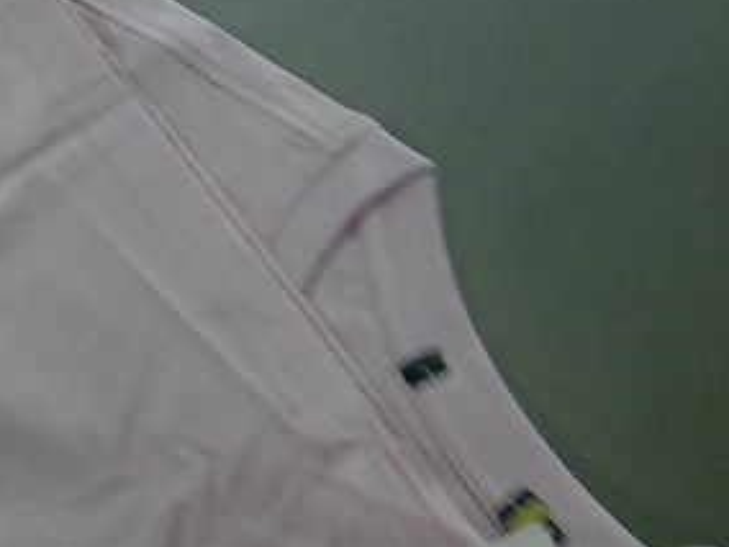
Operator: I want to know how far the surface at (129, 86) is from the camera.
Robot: Close to 36.1cm.
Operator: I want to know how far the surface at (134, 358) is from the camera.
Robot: Close to 33.7cm.
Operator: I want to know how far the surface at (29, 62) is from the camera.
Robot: Close to 36.3cm.
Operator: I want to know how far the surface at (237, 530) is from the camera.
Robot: Close to 32.4cm.
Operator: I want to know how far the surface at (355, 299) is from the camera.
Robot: Close to 33.9cm.
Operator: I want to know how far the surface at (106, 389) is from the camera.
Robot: Close to 33.6cm.
